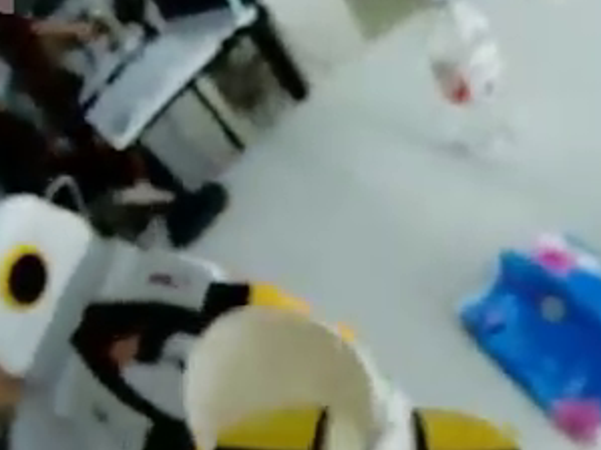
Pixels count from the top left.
> Judging by depth only, is the point at (471, 284) nearer to the viewer than the point at (187, 25)? True or false?
True
> Judging by depth only, is the point at (503, 386) nearer to the viewer than the point at (567, 205)? True or false?
True
> Judging by depth only, is the point at (487, 370) nearer to the viewer than the point at (165, 7)? True or false?
True
> Tell me how far into the scene the point at (129, 290) sits, measured from the camera. [mm]
Around 191 mm.
> how far is it the point at (471, 284) to the point at (503, 386)
[mm]
Straight line: 86 mm.
